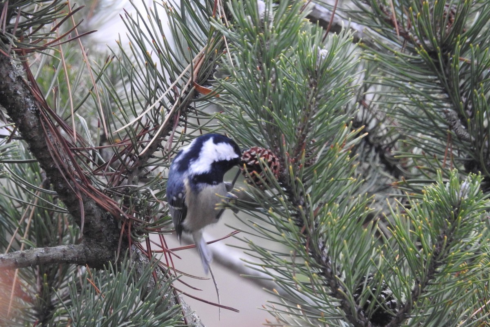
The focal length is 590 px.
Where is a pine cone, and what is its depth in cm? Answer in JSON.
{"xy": [256, 168], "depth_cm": 33.6}
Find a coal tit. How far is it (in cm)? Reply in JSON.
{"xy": [200, 187], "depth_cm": 43.8}
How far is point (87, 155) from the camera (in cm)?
39.8
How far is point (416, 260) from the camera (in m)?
0.311
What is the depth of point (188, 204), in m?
0.440
